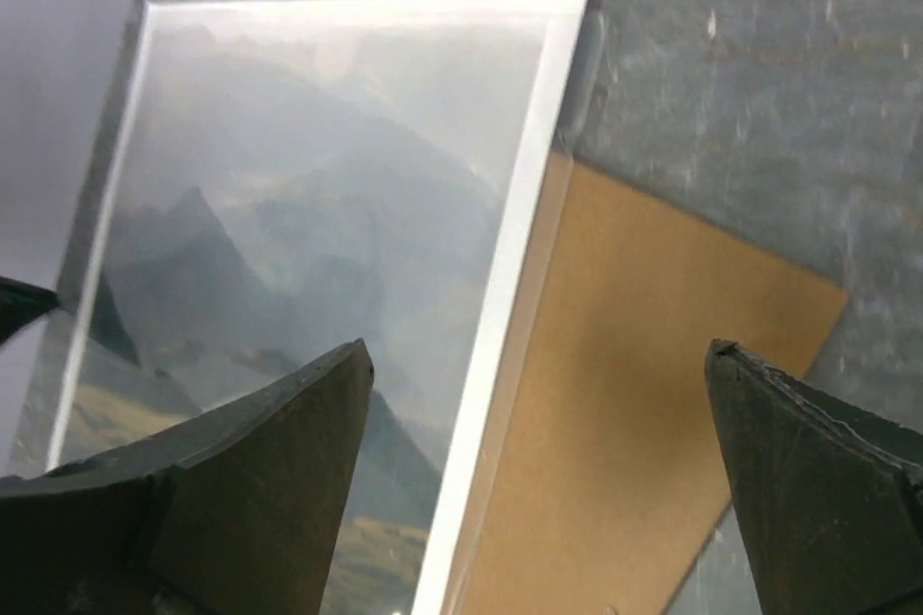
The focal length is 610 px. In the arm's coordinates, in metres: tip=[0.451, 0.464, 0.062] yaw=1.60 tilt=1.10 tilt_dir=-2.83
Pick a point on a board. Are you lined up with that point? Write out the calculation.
Board: pixel (639, 369)
Going straight down, the gripper lands at: (606, 358)
Error right in the picture ≈ 0.011 m
Error up in the picture ≈ -0.003 m
Picture right, in the arm's axes = (cos(yaw), sin(yaw)) = (cos(1.60), sin(1.60)) = (-0.029, 1.000)
Picture up, in the arm's axes = (-sin(yaw), cos(yaw)) = (-1.000, -0.029)
Move = error right · picture right + error up · picture up = 0.011 · (-0.029, 1.000) + (-0.003) · (-1.000, -0.029) = (0.003, 0.011) m
Target = tip + move = (0.451, 0.464) + (0.003, 0.011) = (0.454, 0.475) m
Length of the move = √(0.003² + 0.011²) = 0.011 m
Lined up (within 0.02 m)? 0.011 < 0.02, so yes
